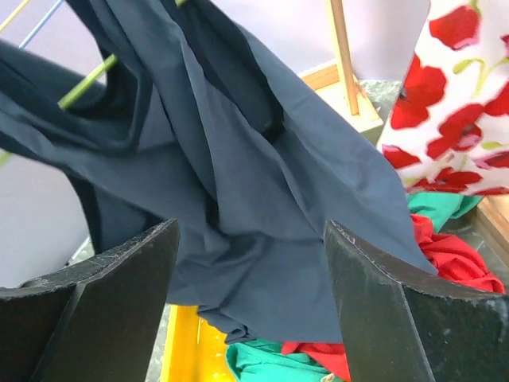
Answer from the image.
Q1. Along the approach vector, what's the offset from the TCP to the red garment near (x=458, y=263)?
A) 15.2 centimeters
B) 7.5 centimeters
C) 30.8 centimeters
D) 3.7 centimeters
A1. B

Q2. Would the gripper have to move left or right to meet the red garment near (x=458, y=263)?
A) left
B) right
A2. B

